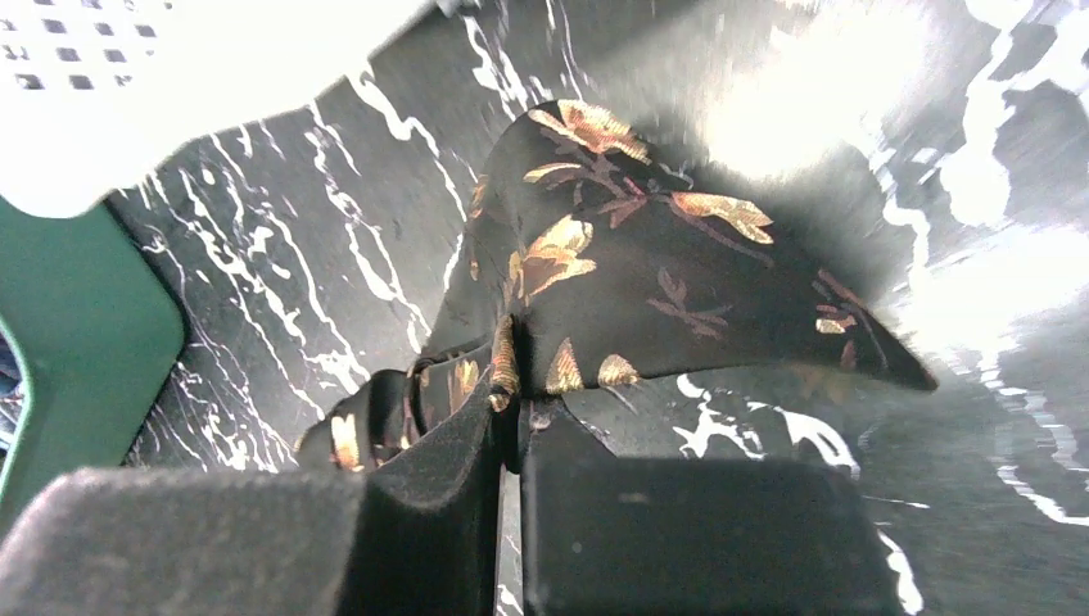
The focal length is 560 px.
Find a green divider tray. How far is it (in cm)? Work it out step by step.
Position in the image: (89, 311)
Opposite edges: (21, 368), (170, 368)
Size in pixels = 170 - 21 = 149 px
True size ≈ 8.3 cm
Distance from the camera = focal length * true size / size in pixels = 560 * 8.3 / 149 = 31.2 cm
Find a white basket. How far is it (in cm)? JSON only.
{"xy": [134, 76], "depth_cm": 20.6}
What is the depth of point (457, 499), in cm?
6.1
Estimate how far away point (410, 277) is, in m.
0.248
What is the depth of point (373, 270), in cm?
25.7
